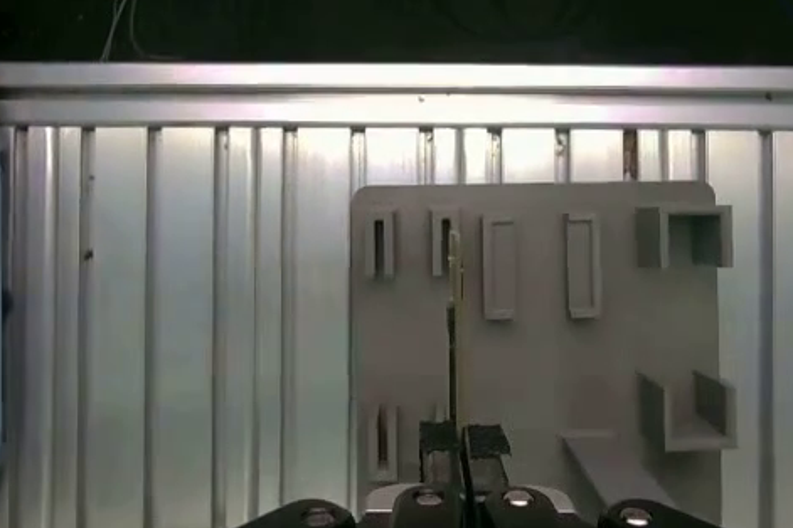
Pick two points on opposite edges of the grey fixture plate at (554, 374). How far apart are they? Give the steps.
Physical size: about 20.8 cm
Opposite edges: (352, 350), (718, 350)
Size in the image = 718 - 352 = 366 px
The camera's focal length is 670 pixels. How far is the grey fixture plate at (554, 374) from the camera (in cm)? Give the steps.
Distance from the camera = focal length * physical size / size in the image = 670 * 20.8 / 366 = 38.1 cm
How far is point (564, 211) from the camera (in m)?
0.380
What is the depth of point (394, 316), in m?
0.381
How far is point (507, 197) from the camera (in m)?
0.381
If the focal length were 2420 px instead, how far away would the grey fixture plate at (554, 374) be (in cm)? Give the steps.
Distance from the camera = focal length * physical size / size in the image = 2420 * 20.8 / 366 = 137.5 cm
